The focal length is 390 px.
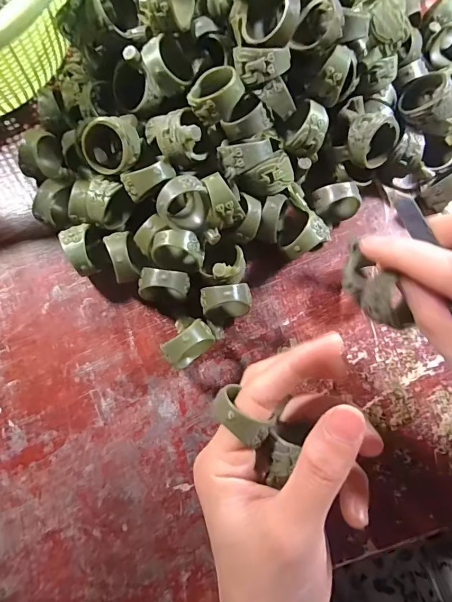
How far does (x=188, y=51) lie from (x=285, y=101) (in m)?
0.060

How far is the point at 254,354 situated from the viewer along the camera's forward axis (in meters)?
0.223

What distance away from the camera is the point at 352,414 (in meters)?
0.142

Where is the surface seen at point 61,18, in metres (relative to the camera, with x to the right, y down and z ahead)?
(-0.085, -0.145, 0.198)

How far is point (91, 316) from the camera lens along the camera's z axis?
0.740ft

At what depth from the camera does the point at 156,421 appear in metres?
0.214

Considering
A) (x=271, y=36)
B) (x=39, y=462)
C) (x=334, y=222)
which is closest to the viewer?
(x=271, y=36)

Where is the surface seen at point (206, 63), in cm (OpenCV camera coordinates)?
(-1.1, -12.7, 20.6)

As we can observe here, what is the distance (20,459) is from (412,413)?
8.55 inches

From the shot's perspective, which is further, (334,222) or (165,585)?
(334,222)

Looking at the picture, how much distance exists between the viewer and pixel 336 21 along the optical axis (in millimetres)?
189

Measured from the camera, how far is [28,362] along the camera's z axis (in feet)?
0.718

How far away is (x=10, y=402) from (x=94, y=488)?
0.220ft

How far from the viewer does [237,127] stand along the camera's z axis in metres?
0.203

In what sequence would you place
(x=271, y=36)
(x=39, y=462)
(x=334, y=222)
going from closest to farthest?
1. (x=271, y=36)
2. (x=39, y=462)
3. (x=334, y=222)

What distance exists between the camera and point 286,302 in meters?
0.230

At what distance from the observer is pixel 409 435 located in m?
0.215

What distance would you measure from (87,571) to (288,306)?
0.177 metres

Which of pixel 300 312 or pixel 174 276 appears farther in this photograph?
pixel 300 312

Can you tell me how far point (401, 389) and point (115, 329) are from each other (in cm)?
16.8

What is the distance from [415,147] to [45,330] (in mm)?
239

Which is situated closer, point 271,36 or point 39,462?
point 271,36

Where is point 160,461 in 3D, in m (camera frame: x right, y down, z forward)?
(-0.036, 0.087, 0.210)
